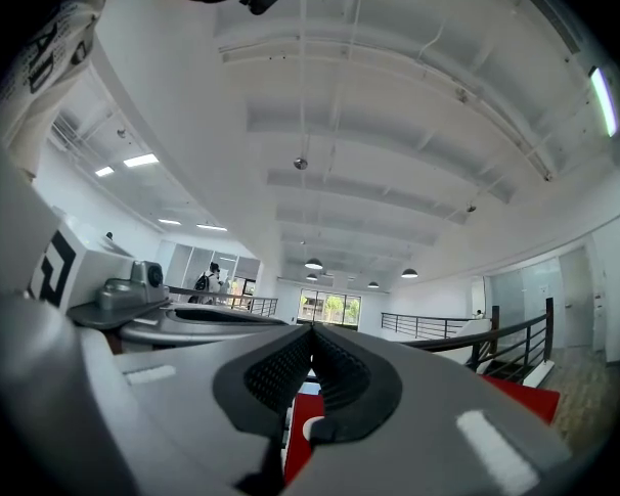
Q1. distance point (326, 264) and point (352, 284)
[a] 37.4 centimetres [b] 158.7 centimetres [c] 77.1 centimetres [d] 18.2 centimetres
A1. [b]

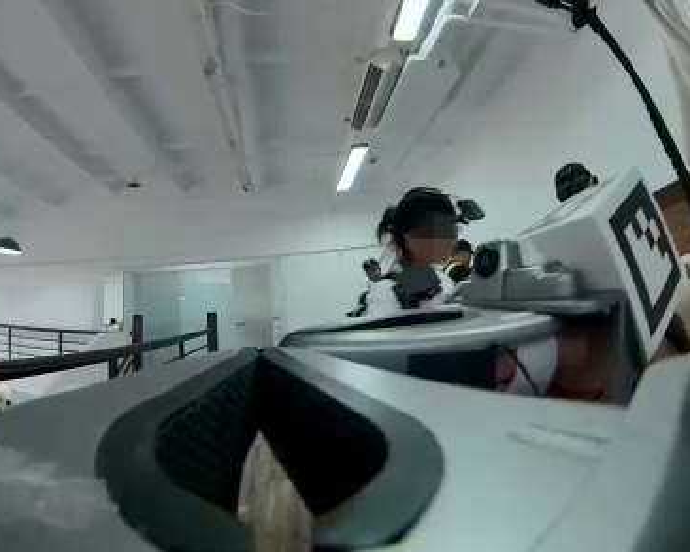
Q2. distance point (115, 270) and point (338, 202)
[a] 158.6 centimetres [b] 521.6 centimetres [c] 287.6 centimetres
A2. [b]

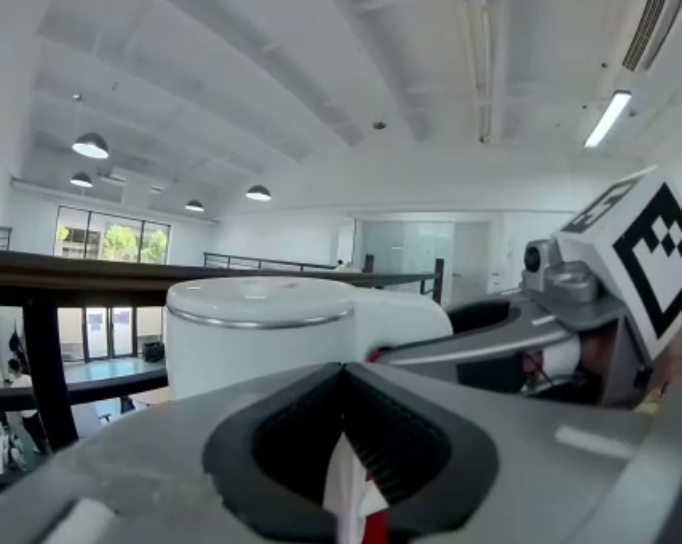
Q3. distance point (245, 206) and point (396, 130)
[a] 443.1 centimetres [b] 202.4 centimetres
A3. [a]

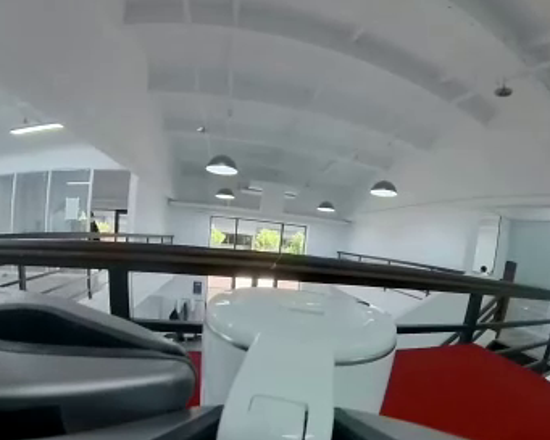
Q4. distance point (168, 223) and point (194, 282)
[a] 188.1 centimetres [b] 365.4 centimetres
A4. [a]

